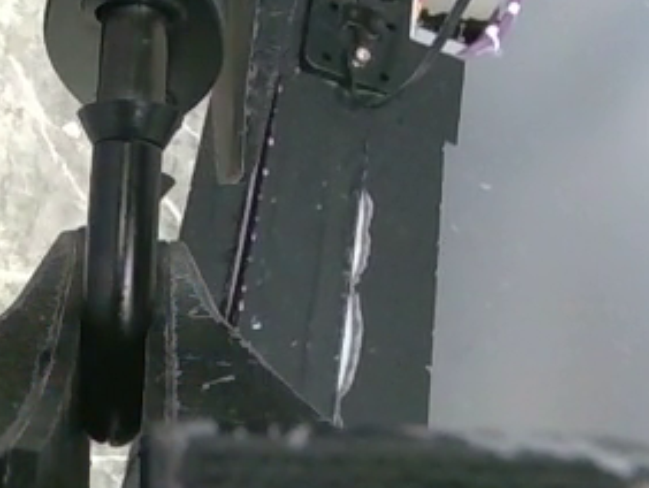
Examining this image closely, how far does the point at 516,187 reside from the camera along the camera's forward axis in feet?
1.965

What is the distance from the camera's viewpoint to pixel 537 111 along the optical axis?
2.062 ft

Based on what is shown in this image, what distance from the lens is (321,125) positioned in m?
0.550

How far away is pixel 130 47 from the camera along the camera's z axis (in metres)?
0.105

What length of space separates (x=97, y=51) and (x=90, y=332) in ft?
0.120

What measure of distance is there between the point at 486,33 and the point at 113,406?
1.910ft

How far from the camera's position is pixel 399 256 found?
543 mm

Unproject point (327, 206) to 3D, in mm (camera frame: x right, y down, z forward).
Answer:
(1, -23, 534)

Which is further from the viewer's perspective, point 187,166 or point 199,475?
point 187,166

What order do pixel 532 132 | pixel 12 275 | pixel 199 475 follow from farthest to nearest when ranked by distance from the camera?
pixel 532 132 > pixel 12 275 > pixel 199 475

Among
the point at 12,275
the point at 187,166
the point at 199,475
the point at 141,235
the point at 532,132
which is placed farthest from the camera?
the point at 532,132

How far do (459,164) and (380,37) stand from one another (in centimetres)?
9.4

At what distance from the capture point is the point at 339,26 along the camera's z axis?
56.9 cm

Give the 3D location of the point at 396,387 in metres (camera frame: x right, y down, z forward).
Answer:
(0.037, 0.077, 0.515)

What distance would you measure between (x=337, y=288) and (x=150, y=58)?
1.366ft

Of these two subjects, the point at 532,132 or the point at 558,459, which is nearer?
the point at 558,459

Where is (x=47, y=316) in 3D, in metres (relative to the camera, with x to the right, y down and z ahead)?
(-0.033, 0.009, 0.104)

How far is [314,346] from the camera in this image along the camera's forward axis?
0.502 meters

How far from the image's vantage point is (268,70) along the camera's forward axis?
0.148m

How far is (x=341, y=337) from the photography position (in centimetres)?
51.0

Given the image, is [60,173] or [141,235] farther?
[60,173]

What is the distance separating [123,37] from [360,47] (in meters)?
0.475

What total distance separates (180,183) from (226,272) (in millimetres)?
57
